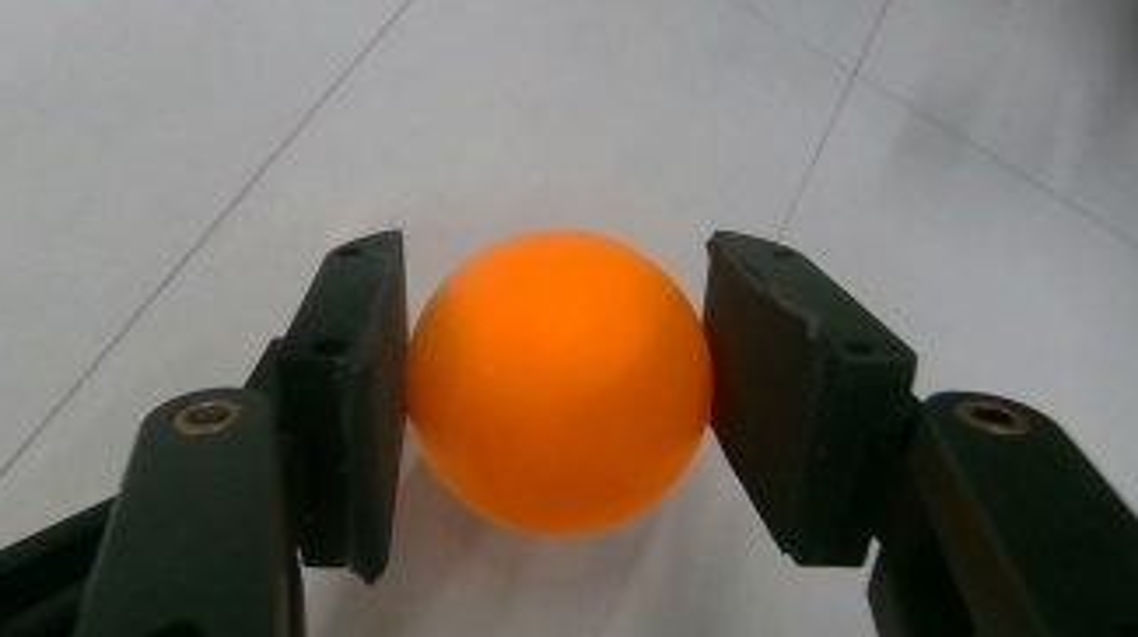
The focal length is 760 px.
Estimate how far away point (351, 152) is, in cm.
14.4
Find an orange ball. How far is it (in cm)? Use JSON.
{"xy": [558, 376], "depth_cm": 7.7}
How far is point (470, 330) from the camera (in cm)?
8.3
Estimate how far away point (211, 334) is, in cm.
12.7
